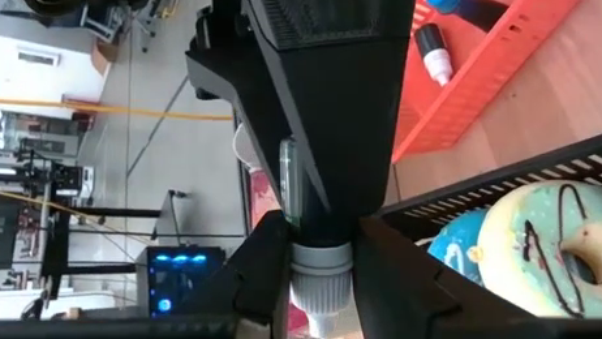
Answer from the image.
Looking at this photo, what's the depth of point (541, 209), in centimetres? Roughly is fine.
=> 20cm or so.
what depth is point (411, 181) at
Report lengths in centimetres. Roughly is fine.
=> It's roughly 33cm from the lens.
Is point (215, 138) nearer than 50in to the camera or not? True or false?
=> False
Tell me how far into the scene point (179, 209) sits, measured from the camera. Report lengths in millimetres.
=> Close to 3402mm.
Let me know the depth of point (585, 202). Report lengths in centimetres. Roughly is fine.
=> Its depth is about 20cm.
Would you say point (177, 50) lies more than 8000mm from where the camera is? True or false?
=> False
